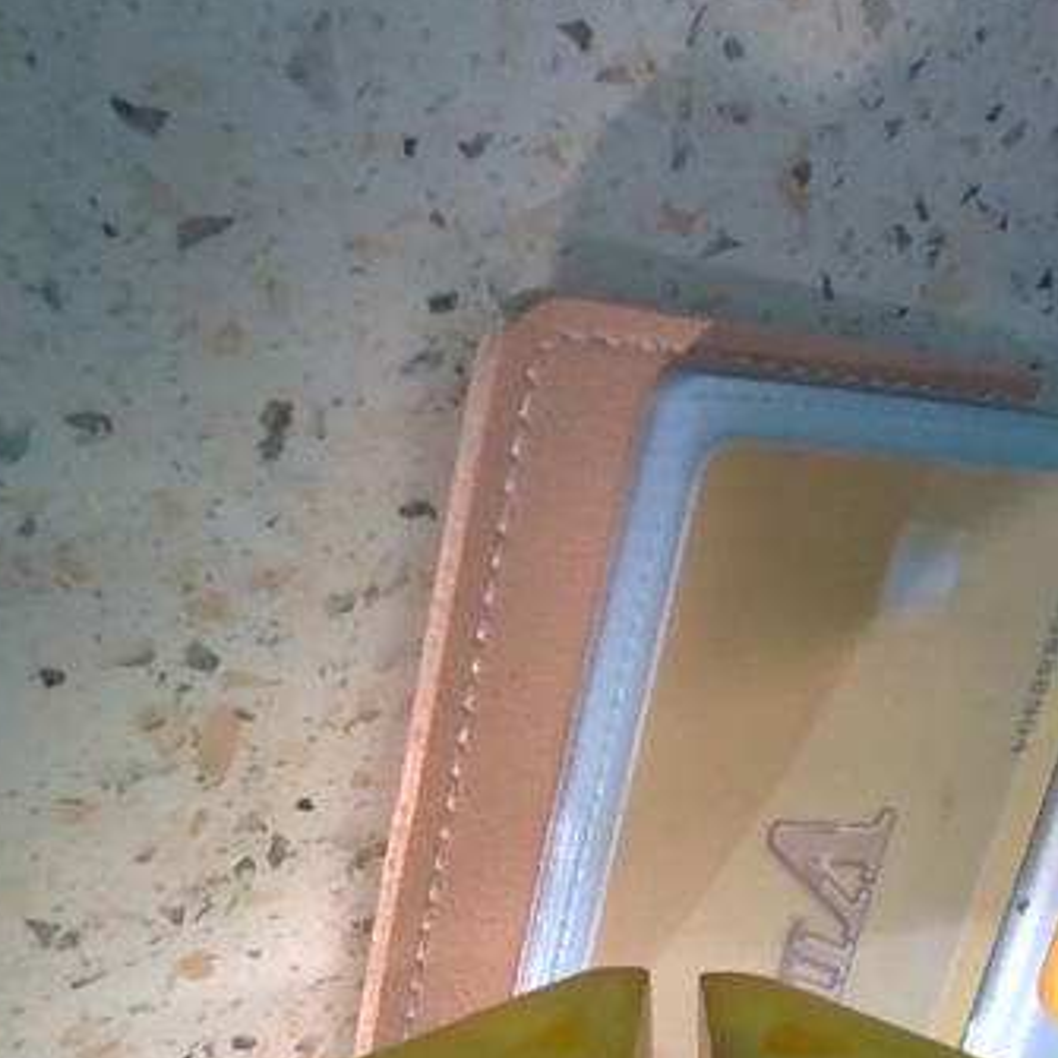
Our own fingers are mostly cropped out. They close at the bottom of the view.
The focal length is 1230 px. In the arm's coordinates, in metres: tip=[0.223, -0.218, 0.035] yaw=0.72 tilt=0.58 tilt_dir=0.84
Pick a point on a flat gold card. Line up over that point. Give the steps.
Flat gold card: pixel (879, 683)
Going straight down, the gripper lands at: (564, 914)
Error right in the picture ≈ 0.032 m
Error up in the picture ≈ 0.015 m
Picture right, in the arm's axes = (cos(yaw), sin(yaw)) = (cos(0.72), sin(0.72)) = (0.752, 0.659)
Picture up, in the arm's axes = (-sin(yaw), cos(yaw)) = (-0.659, 0.752)
Move = error right × picture right + error up × picture up = 0.032 × (0.752, 0.659) + 0.015 × (-0.659, 0.752) = (0.014, 0.032) m
Goal = tip + move = (0.223, -0.218) + (0.014, 0.032) = (0.237, -0.186) m
Length of the move = √(0.014² + 0.032²) = 0.035 m
Lined up before the move (within 0.02 m)? 0.035 ≥ 0.02, so no
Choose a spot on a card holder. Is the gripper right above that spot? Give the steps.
Card holder: pixel (475, 652)
Going straight down, the gripper lands at: (564, 914)
Error right in the picture ≈ -0.005 m
Error up in the picture ≈ 0.026 m
Picture right, in the arm's axes = (cos(yaw), sin(yaw)) = (cos(0.72), sin(0.72)) = (0.752, 0.659)
Picture up, in the arm's axes = (-sin(yaw), cos(yaw)) = (-0.659, 0.752)
Move = error right × picture right + error up × picture up = -0.005 × (0.752, 0.659) + 0.026 × (-0.659, 0.752) = (-0.021, 0.016) m
Goal = tip + move = (0.223, -0.218) + (-0.021, 0.016) = (0.202, -0.202) m
Length of the move = √((-0.021)² + 0.016²) = 0.026 m
Lined up (within 0.02 m)? 0.026 ≥ 0.02, so no
